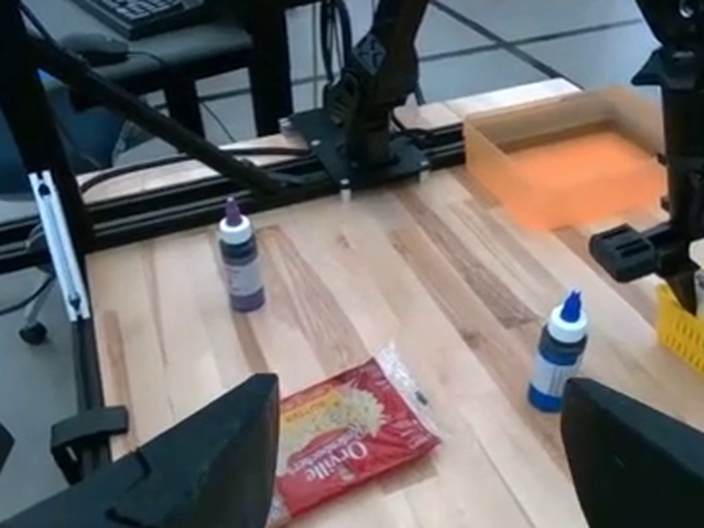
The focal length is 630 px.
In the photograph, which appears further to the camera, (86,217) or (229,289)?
(86,217)

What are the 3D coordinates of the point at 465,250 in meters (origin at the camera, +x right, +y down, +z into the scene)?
(0.126, -0.014, 0.697)

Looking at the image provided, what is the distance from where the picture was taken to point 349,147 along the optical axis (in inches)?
31.27

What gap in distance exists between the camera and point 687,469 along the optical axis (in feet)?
0.229

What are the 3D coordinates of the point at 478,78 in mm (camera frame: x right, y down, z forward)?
(672, -979, 3356)

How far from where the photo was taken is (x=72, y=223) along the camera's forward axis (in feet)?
2.231

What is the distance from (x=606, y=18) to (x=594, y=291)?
3919 mm

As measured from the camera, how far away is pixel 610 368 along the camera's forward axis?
555 millimetres

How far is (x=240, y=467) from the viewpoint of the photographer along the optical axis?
81mm

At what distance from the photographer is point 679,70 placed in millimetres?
420

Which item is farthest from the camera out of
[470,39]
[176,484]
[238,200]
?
[470,39]

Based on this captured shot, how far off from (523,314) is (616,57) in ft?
11.111

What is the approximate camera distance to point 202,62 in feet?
3.467

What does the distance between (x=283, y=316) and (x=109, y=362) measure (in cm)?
16.8

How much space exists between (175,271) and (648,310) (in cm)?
49.3

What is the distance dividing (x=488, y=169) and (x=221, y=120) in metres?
1.958

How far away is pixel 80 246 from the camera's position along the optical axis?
2.293 ft

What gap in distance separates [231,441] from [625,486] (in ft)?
0.174

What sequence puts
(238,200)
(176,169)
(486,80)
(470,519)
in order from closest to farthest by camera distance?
(470,519), (238,200), (176,169), (486,80)

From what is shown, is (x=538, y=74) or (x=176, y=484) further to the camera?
(x=538, y=74)

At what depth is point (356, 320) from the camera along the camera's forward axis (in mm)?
615

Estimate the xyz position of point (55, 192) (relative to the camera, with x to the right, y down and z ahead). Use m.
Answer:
(-0.302, -0.072, 0.646)

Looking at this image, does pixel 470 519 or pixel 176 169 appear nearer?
pixel 470 519
